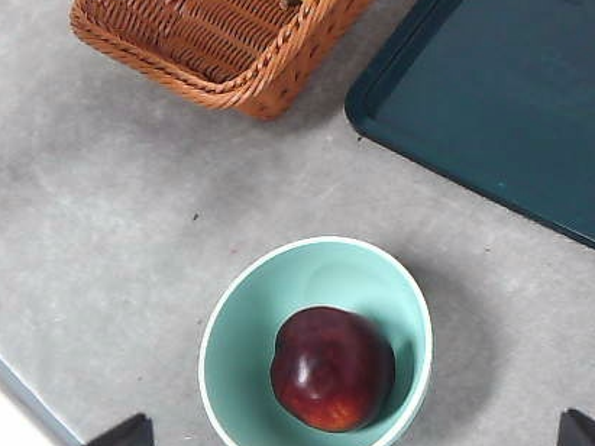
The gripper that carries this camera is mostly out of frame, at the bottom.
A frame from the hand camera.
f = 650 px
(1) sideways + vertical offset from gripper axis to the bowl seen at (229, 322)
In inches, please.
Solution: Left: 2.8 inches, then down: 3.2 inches
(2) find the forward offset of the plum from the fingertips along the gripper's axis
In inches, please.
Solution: About 6.6 inches
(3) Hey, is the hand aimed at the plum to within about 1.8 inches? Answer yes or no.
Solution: No
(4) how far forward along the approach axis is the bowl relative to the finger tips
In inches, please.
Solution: About 8.7 inches
